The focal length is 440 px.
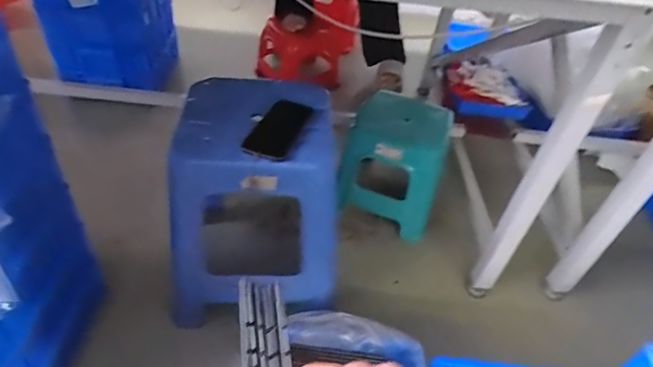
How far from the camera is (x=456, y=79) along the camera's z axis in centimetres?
135.6

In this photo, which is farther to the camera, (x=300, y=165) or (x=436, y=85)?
(x=436, y=85)

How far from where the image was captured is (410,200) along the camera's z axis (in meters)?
1.089

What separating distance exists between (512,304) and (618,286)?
367 mm

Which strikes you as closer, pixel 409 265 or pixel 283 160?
pixel 283 160

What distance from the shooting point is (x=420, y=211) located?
1.102 m

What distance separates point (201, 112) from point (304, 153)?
208 mm

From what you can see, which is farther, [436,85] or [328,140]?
[436,85]

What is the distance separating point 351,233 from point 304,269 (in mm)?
331

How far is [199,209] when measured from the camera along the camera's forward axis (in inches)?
29.81

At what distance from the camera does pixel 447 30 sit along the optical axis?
146.9cm

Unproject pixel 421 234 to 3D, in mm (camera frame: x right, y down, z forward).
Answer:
(245, 134, 1134)

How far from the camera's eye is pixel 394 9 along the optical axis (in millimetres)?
1380

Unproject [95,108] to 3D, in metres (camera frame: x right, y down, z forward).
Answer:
(-0.724, -0.236, 1.373)

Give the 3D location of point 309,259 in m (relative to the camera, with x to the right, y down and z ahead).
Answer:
(-0.032, 0.148, 0.848)

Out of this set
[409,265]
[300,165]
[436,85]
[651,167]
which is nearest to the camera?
[300,165]

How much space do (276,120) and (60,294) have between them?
0.489 m

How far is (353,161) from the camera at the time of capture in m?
1.059

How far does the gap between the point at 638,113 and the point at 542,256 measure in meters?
0.767

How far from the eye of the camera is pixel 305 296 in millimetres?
900

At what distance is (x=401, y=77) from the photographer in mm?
1571

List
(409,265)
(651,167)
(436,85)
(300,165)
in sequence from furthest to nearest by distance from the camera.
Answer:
(436,85) → (409,265) → (651,167) → (300,165)

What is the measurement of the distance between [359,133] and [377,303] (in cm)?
41.7
